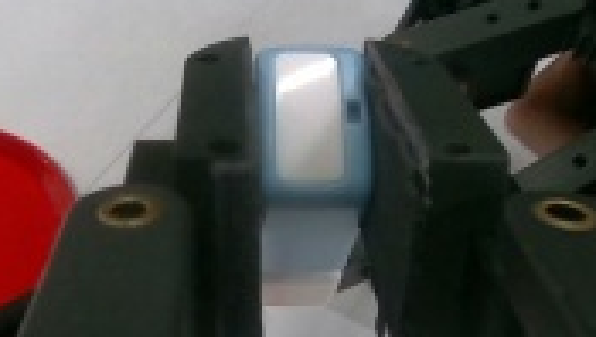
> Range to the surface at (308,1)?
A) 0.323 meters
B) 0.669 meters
A) 0.323 meters
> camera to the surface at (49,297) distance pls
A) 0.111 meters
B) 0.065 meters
B) 0.065 meters
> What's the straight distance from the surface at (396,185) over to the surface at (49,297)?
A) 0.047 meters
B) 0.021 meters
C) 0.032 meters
A) 0.047 meters
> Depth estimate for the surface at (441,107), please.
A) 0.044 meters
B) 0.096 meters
B) 0.096 meters
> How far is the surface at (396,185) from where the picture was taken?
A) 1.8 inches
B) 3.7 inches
B) 3.7 inches
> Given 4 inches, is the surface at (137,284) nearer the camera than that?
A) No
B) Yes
B) Yes
